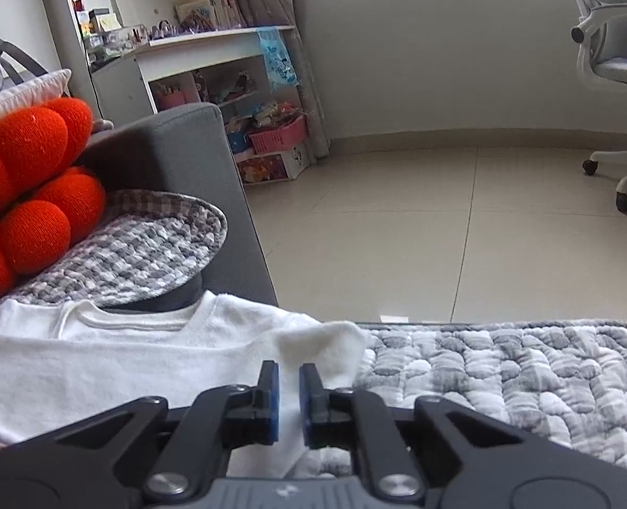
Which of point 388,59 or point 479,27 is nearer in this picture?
point 479,27

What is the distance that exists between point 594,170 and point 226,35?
4.980 feet

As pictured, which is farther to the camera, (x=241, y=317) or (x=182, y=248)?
(x=182, y=248)

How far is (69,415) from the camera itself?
0.603 feet

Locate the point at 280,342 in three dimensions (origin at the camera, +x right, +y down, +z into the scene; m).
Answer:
(-0.016, 0.043, 0.191)

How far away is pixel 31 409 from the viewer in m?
0.194

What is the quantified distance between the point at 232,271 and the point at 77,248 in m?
0.292

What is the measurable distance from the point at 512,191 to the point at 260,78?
48.82 inches

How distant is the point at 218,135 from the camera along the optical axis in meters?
0.680

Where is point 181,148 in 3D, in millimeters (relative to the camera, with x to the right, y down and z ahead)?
(-211, -175, 601)

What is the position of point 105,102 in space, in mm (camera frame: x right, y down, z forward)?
(-683, -522, 1117)

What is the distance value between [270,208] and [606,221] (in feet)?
4.190

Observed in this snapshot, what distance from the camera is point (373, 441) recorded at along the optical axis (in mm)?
69

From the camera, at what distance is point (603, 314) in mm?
683

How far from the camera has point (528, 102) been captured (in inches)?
60.62

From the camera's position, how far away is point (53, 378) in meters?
0.214

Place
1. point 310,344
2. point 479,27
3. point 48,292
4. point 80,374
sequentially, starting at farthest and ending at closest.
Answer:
1. point 479,27
2. point 48,292
3. point 80,374
4. point 310,344

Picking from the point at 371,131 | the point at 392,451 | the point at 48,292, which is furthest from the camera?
the point at 371,131

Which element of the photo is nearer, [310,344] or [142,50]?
[310,344]

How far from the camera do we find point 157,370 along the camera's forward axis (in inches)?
8.05

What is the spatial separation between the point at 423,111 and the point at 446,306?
49.38 inches

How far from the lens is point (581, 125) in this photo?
1.465 m

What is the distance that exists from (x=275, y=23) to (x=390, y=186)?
1.004m
